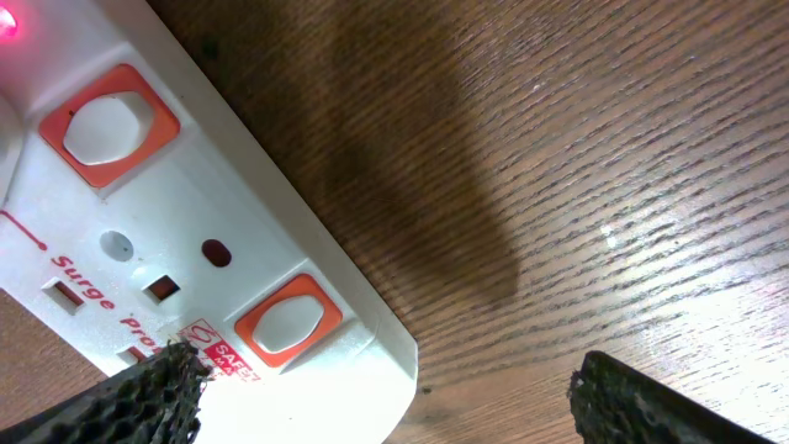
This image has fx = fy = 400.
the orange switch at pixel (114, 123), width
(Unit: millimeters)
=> Approximately 22mm
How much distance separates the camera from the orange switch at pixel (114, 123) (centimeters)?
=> Approximately 7.5cm
